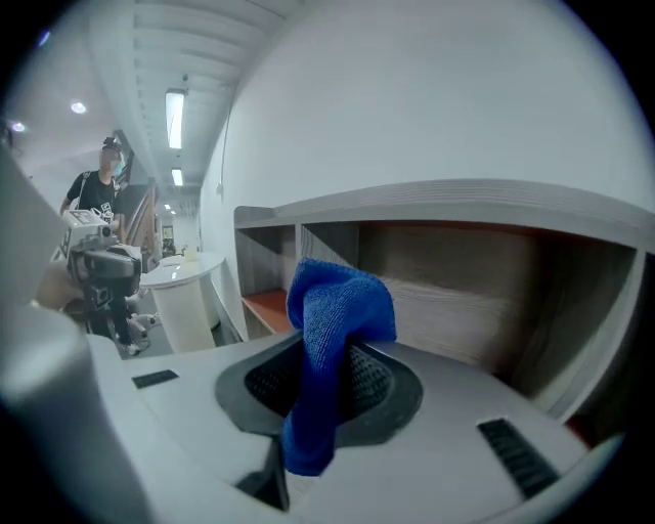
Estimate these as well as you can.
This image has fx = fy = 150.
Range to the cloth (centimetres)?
9 cm
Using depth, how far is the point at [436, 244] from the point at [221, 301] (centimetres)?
213 cm
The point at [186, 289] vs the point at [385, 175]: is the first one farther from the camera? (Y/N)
Y
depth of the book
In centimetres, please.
book not visible
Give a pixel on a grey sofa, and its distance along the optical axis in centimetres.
not in this picture
